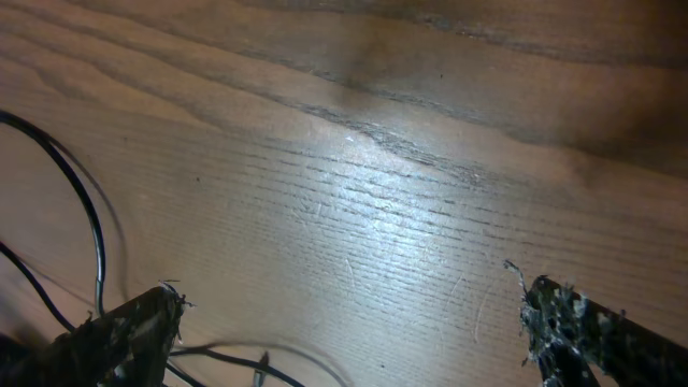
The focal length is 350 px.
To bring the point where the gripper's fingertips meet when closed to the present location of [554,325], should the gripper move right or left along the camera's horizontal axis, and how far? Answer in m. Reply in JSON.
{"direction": "right", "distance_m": 0.051}

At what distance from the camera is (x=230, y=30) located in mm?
128

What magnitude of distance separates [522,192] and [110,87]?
185 mm

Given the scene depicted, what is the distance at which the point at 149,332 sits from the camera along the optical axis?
82 mm

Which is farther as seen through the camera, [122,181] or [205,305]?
[205,305]

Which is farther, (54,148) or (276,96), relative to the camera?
(54,148)

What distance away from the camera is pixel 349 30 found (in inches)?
4.49

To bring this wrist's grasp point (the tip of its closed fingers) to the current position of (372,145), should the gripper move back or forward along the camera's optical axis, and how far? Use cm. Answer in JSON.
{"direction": "forward", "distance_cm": 3.7}

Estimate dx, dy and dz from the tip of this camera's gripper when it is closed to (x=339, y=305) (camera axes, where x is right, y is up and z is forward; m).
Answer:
(-0.001, -0.026, 0.092)

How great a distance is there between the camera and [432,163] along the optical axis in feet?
0.418

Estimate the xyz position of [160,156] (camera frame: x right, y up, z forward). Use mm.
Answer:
(-91, 18, 176)

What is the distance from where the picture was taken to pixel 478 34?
0.102m

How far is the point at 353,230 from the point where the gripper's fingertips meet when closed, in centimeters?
6.4

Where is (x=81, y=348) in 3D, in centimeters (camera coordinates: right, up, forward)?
(-4.7, -2.8, 6.2)

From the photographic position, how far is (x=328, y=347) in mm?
210

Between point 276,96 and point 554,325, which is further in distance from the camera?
point 276,96

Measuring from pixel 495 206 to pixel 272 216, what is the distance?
9.9cm

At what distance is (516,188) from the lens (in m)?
0.121

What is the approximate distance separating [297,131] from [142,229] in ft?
0.453

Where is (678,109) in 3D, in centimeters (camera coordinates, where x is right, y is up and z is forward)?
(9.2, 2.3, 9.4)

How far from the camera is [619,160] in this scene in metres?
0.106

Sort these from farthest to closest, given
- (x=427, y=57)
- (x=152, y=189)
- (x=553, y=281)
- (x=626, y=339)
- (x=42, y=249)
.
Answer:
(x=42, y=249) → (x=152, y=189) → (x=553, y=281) → (x=427, y=57) → (x=626, y=339)

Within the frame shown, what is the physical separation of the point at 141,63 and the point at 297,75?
0.248 ft

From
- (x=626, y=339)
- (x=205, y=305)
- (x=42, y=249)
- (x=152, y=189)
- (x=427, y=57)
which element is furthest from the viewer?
(x=42, y=249)

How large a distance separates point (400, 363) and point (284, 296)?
0.246ft

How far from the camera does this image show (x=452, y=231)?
13.9 centimetres
